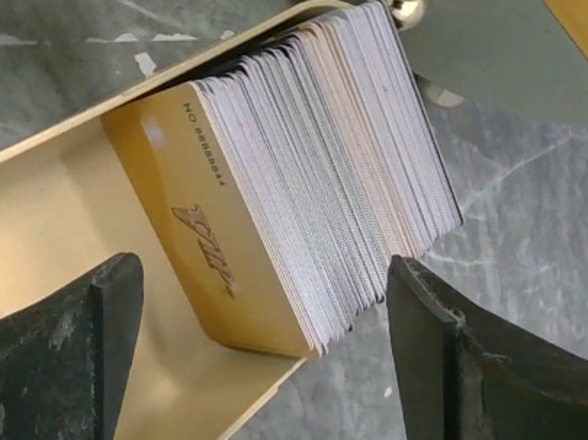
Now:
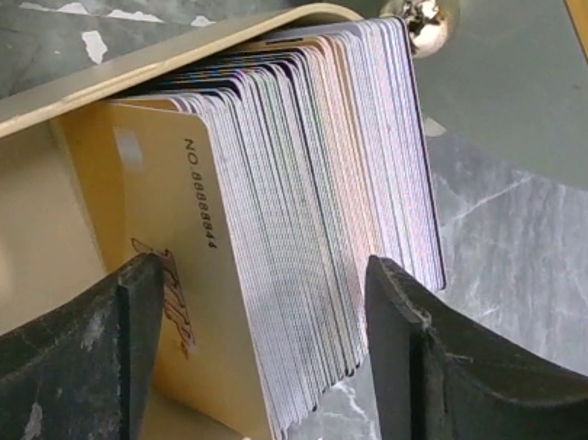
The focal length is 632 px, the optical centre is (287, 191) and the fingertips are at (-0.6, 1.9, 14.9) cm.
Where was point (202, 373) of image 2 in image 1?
[249, 310]
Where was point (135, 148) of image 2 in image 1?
[157, 129]
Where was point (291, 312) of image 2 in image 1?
[316, 244]
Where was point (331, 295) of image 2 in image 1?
[354, 232]
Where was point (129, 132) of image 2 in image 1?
[150, 116]
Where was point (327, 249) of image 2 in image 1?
[342, 192]
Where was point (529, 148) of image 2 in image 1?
[536, 99]
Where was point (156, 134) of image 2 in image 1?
[167, 111]
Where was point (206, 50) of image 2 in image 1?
[223, 47]
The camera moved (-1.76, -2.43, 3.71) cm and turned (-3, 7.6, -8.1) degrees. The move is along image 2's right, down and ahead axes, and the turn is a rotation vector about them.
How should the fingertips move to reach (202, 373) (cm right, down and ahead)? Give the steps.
Match in image 1: (249, 310)
Lens distortion: small
Without the rotation = (249, 310) rotated by (3, -7.6, 8.1) degrees = (150, 265)
Shift in y = 265 − 373 = -108 px
Pixels from centre = 265 − 191 = 74 px
Depth = (focal length × move down − pixels from centre × move ahead) / shift = (632 × (-2.43) − 74 × 3.71) / (-108) = (-1535.76 − 274.54) / (-108) = -1810.3 / (-108) = 16.8 cm
Right of the camera = (x − centre x) × depth / focal length = (202 − 287) × 16.8 / 632 = -2.3 cm
Down from the camera = (y − centre y) × depth / focal length = (373 − 191) × 16.8 / 632 = 4.8 cm
From the fingertips = (right, down, depth) − fingertips = (-2.3, 4.8, 16.8) − (-0.6, 1.9, 14.9) = (-1.7, 2.9, 1.9) cm
If I closed now, would that point be between the fingertips? no
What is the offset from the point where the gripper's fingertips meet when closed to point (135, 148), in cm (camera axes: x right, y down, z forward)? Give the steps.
Match in image 1: (157, 129)
Lens distortion: small
Without the rotation = (157, 129) rotated by (3, -7.6, 8.1) degrees = (79, 68)
Shift in y = 68 − 148 = -80 px
Pixels from centre = 68 − 191 = -123 px
Depth = (focal length × move down − pixels from centre × move ahead) / shift = (632 × (-2.43) − (-123) × 3.71) / (-80) = (-1535.76 − (-456.33)) / (-80) = -1079.43 / (-80) = 13.5 cm
Right of the camera = (x − centre x) × depth / focal length = (135 − 287) × 13.5 / 632 = -3.2 cm
Down from the camera = (y − centre y) × depth / focal length = (148 − 191) × 13.5 / 632 = -0.9 cm
From the fingertips = (right, down, depth) − fingertips = (-3.2, -0.9, 13.5) − (-0.6, 1.9, 14.9) = (-2.6, -2.8, -1.4) cm
If I closed now, would that point be between the fingertips? no
